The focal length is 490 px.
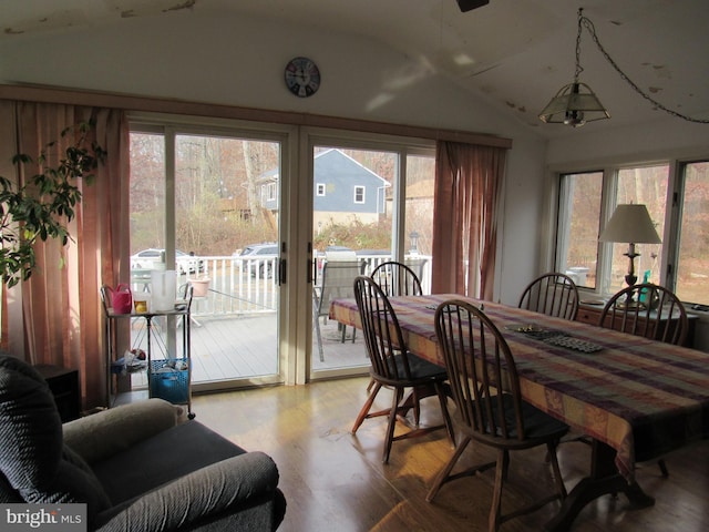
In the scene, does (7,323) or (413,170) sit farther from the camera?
(413,170)

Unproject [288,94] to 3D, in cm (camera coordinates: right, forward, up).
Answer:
(-47, 350, 121)

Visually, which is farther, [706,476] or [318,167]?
[318,167]

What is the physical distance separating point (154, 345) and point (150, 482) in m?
1.93

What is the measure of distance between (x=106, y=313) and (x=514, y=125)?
356 centimetres

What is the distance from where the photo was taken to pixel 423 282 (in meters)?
4.26

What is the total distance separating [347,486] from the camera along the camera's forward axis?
2348 millimetres

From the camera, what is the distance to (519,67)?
3.56 m

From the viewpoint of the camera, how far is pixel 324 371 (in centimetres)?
386

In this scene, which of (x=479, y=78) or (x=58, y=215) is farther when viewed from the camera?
(x=479, y=78)

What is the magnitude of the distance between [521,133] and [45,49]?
3.63m

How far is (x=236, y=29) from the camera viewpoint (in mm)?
3326

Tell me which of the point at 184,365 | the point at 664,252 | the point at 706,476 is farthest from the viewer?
the point at 664,252

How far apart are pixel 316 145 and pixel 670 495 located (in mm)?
2980

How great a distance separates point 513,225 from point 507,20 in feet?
6.21

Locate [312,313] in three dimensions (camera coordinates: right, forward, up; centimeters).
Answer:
(-32, 386, -37)

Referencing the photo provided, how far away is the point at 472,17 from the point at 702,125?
5.65 feet

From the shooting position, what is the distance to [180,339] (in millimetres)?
3463

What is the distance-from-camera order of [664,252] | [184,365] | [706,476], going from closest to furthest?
[706,476] → [184,365] → [664,252]

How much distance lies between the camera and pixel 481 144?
4156 millimetres

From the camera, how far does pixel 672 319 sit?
3.20 metres

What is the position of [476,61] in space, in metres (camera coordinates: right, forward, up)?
(0.91, 3.67, 1.52)

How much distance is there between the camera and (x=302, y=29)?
3.49 metres
